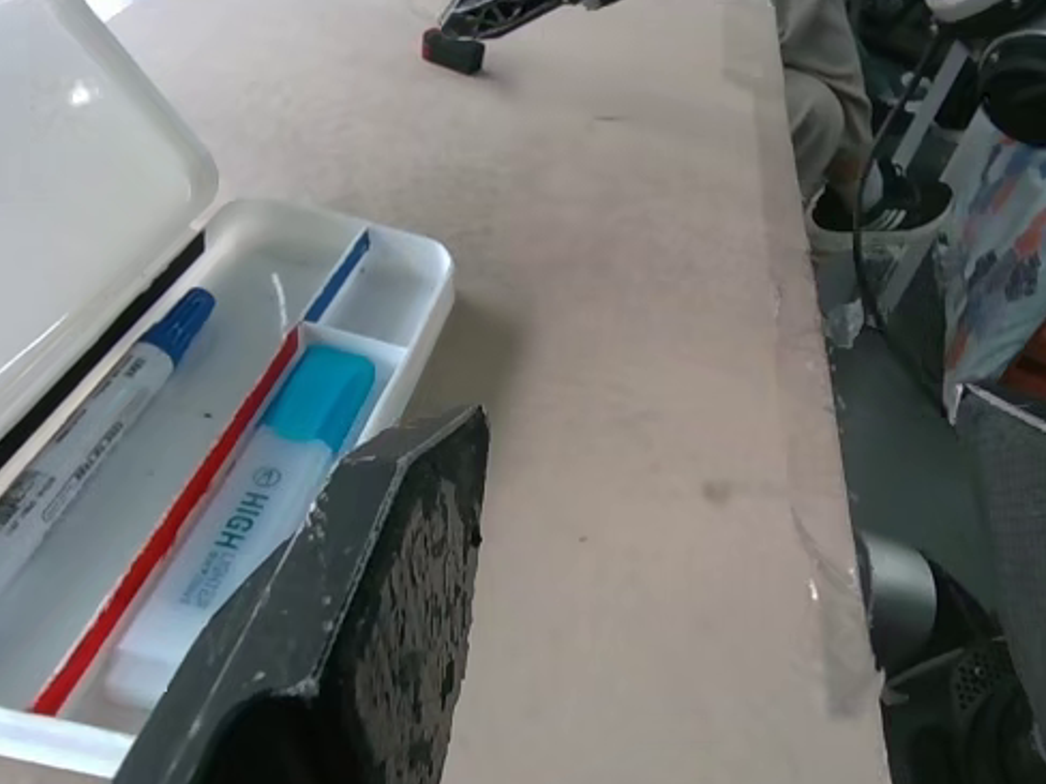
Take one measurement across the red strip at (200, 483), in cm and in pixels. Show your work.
True size: about 12.2 cm
Edges: (40, 714), (299, 341)
Size in pixels = sqrt((299 - 40)^2 + (714 - 341)^2) = 454 px
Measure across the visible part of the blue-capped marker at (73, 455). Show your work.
True size: about 1.3 cm
Edges: (53, 440), (96, 472)
Size in pixels = sqrt((96 - 53)^2 + (472 - 440)^2) = 54 px
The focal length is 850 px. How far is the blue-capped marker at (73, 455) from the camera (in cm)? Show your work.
Depth = focal length * true size / size in pixels = 850 * 1.3 / 54 = 20.5 cm
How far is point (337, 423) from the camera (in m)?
0.24
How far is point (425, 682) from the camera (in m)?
0.08
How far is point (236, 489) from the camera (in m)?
0.22
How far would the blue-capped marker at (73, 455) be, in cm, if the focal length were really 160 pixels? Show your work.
Depth = focal length * true size / size in pixels = 160 * 1.3 / 54 = 3.9 cm
